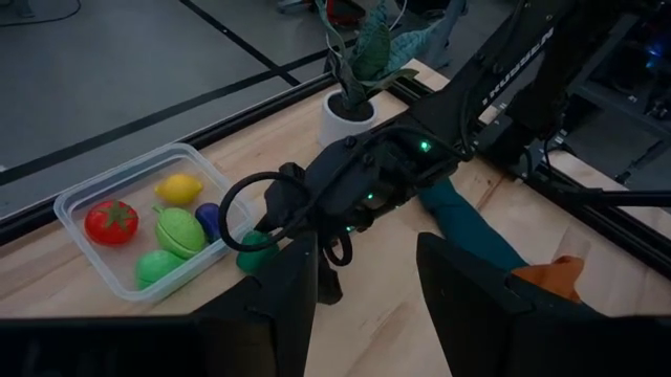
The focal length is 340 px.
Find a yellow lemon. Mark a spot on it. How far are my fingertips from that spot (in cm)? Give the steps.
Where the fingertips would meet: at (369, 251), depth ≈ 11.0 cm
Yellow lemon: at (178, 190), depth ≈ 45.4 cm
Ahead = object depth − fingertip depth = 45.4 − 11.0 = 34.4 cm
Right of the fingertips ≈ -22.4 cm
Down from the fingertips ≈ -2.2 cm
Straight-line distance = √(ahead² + right² + down²) = √(34.4² + (-22.4)² + (-2.2)²) = 41.1 cm
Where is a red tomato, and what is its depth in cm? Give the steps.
Pixel: (110, 223)
Opposite edges: (111, 200), (111, 245)
Size in pixels = 245 − 200 = 45 px
Physical size ≈ 5.4 cm
Depth = focal length × physical size ÷ size in pixels = 340 × 5.4 ÷ 45 = 40.8 cm
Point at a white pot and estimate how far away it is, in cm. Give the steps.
Pixel: (339, 127)
Opposite edges: (322, 117), (372, 123)
Size in pixels = √((372 − 322)² + (123 − 117)²) = 50 px
Physical size ≈ 8.5 cm
Depth = focal length × physical size ÷ size in pixels = 340 × 8.5 ÷ 50 = 57.8 cm
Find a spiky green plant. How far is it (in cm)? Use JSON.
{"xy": [367, 67], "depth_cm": 50.1}
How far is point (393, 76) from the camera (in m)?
0.49
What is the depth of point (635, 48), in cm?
231.2
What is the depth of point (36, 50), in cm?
191.4
